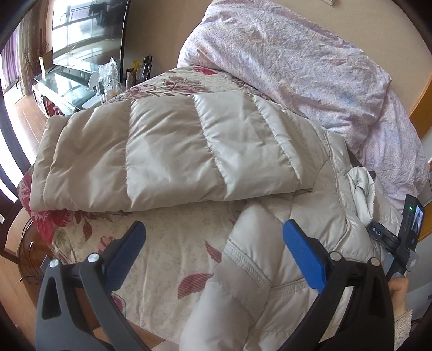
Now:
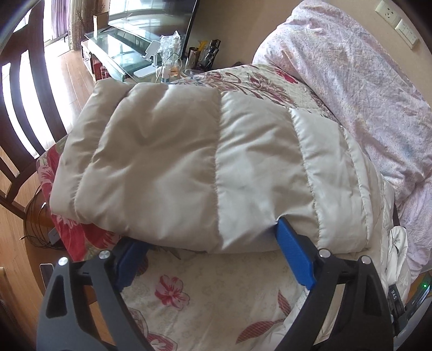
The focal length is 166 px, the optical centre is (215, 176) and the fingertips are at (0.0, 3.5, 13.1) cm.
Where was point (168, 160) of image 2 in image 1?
[94, 159]
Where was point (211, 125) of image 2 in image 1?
[121, 127]
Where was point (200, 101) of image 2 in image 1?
[113, 113]
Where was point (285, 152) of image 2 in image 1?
[181, 128]
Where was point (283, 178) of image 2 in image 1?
[176, 147]
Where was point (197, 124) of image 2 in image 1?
[112, 129]
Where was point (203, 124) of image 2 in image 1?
[115, 128]
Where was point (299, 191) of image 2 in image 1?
[193, 153]
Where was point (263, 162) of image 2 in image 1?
[159, 140]
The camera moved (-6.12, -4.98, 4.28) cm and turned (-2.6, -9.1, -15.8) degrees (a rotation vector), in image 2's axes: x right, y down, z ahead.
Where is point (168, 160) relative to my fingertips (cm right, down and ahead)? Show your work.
In image 1: (94, 159)
Lens distortion: too large to triangulate
Depth by eye ≈ 11.9 cm
Right of the camera = (x - centre x) · depth / focal length = (168 - 215) · 11.9 / 166 = -3.4 cm
Down from the camera = (y - centre y) · depth / focal length = (160 - 176) · 11.9 / 166 = -1.1 cm
From the fingertips = (right, down, depth) - fingertips = (-3.4, -1.1, 11.9) - (0.0, 3.5, 13.1) = (-3.4, -4.6, -1.2) cm
Would the fingertips close on that exact spot? no
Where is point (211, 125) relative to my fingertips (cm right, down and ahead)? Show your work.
In image 1: (121, 127)
Lens distortion: too large to triangulate
Depth by eye ≈ 14.3 cm
Right of the camera = (x - centre x) · depth / focal length = (211 - 215) · 14.3 / 166 = -0.3 cm
Down from the camera = (y - centre y) · depth / focal length = (125 - 176) · 14.3 / 166 = -4.4 cm
From the fingertips = (right, down, depth) - fingertips = (-0.3, -4.4, 14.3) - (0.0, 3.5, 13.1) = (-0.3, -7.9, 1.2) cm
Would the fingertips close on that exact spot? no
